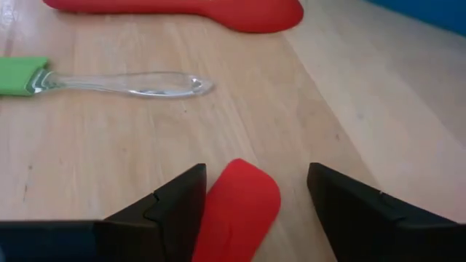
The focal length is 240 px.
How far does the hand need to go straight ahead to be even with the red spatula near 248,15 in inches? Number only.

3.3

Should the arm shift up or down, in the image from its camera, to be aimed at the red spatula near 248,15?

up

